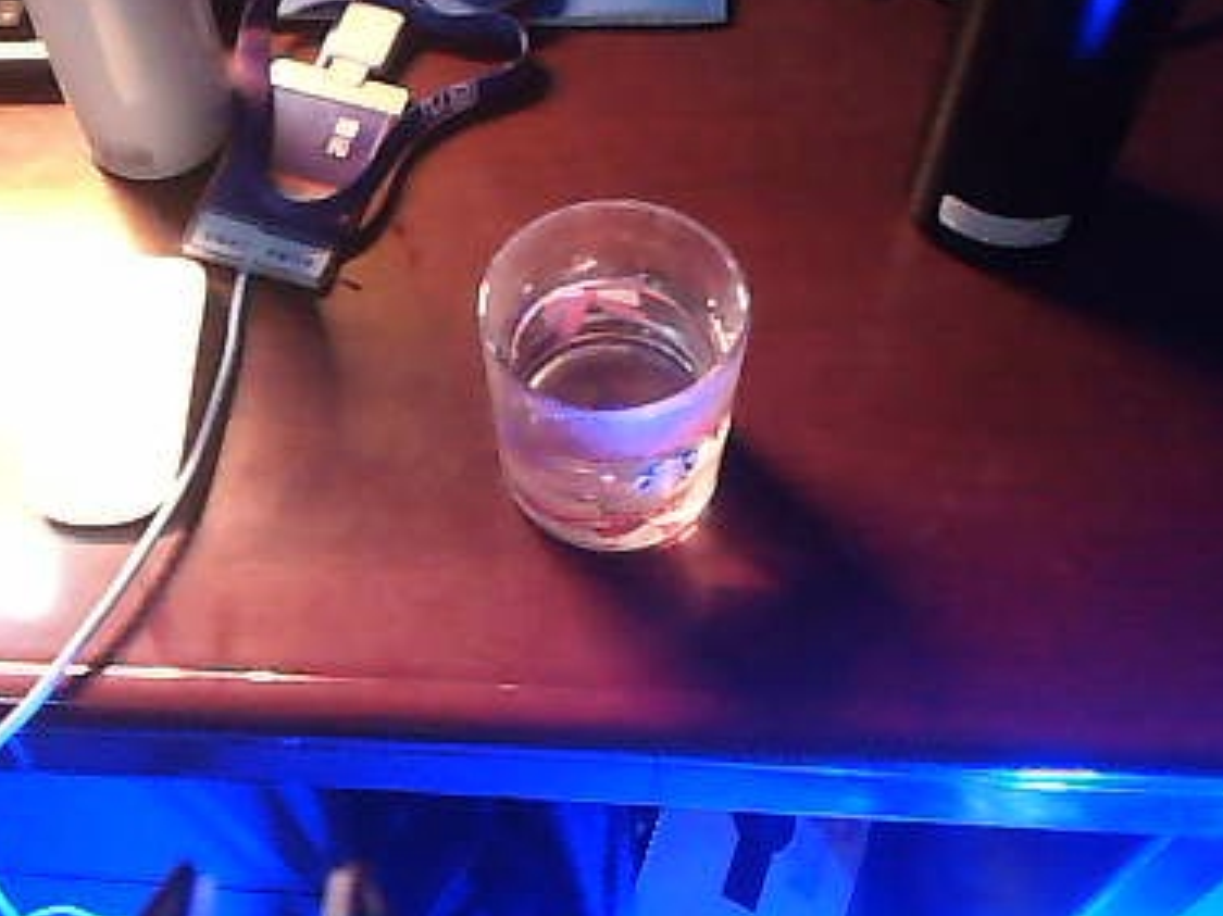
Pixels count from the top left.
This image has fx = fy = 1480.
object width the cup = 74 millimetres
the cup length = 115 millimetres
distance from camera to the cup = 468 millimetres
